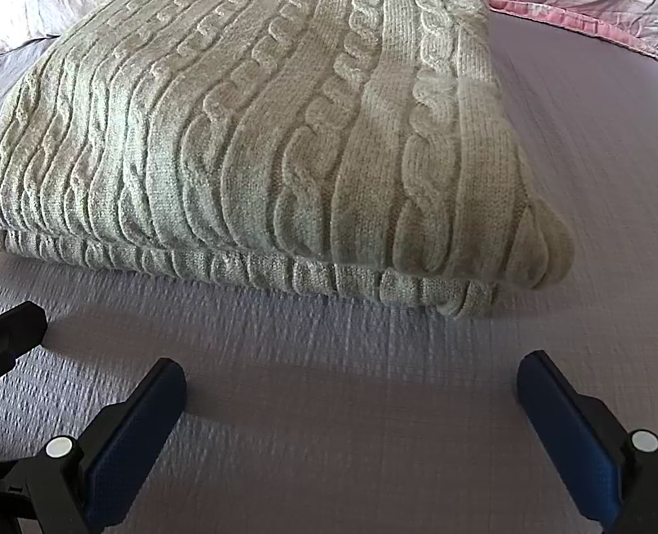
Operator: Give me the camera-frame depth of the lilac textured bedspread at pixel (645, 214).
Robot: 5.6 in
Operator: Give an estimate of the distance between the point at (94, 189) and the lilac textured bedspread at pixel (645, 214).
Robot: 8.8 in
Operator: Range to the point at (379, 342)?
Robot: 4.9 in
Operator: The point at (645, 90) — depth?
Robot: 7.9 in
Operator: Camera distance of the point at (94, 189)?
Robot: 4.3 in
